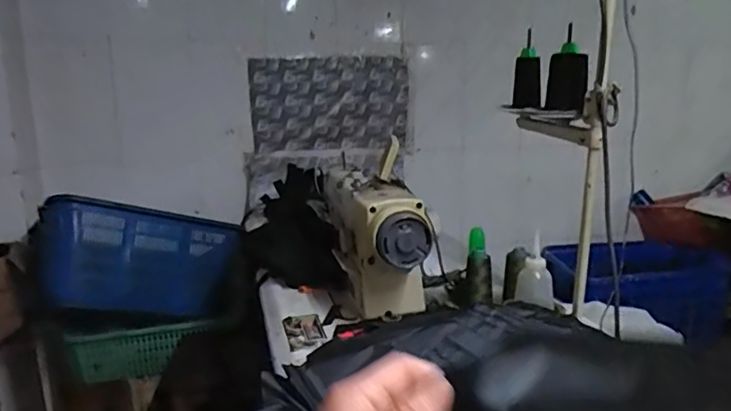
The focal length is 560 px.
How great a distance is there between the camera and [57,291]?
1.466 meters

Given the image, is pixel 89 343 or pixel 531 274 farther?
pixel 89 343

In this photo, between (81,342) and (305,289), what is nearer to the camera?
(305,289)

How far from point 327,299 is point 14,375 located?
1108mm

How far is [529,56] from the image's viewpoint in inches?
38.36

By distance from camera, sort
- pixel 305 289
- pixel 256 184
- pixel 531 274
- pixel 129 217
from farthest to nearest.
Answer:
1. pixel 256 184
2. pixel 129 217
3. pixel 305 289
4. pixel 531 274

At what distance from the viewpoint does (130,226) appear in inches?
55.66

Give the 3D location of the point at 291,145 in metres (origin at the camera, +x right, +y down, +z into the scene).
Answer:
(-0.244, -0.199, 1.839)

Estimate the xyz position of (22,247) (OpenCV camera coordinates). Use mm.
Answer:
(-884, 109, 1435)

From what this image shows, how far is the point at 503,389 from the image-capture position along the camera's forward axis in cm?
30.7

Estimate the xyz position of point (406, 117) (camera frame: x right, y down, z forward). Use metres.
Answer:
(0.140, -0.304, 1.912)

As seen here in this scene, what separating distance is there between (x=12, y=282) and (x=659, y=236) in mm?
2265

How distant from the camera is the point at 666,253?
2.282m

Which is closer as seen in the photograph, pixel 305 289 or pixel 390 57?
pixel 305 289

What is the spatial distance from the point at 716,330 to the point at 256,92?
178.3cm

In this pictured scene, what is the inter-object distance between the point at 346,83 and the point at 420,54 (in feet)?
0.925

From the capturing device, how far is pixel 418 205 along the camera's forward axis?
88.2cm

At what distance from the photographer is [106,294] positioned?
1.513m

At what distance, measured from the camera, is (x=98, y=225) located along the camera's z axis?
140.4cm

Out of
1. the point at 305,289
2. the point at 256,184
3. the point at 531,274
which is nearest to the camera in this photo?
the point at 531,274

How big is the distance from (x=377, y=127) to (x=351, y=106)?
0.126 metres

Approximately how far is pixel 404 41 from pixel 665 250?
138.5cm

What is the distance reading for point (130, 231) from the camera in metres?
1.422
